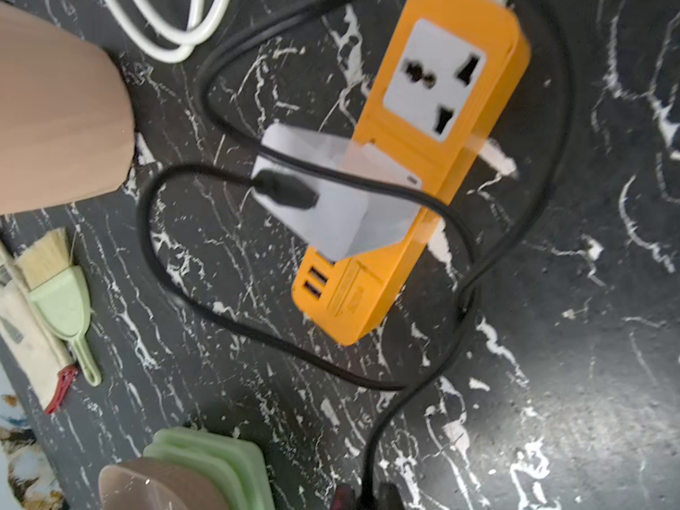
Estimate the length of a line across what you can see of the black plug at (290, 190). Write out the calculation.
Actual size ≈ 2.2 cm
Edges: (253, 180), (318, 199)
Size in the image = √((318 - 253)² + (199 - 180)²) = 68 px
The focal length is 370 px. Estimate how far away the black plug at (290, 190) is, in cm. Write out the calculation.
Depth = focal length · actual size / size in the image = 370 · 2.2 / 68 = 12.0 cm
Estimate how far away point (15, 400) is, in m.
0.64
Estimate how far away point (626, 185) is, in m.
0.16
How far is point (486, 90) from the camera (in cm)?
14.6
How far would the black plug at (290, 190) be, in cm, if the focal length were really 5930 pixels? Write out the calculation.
Depth = focal length · actual size / size in the image = 5930 · 2.2 / 68 = 191.9 cm
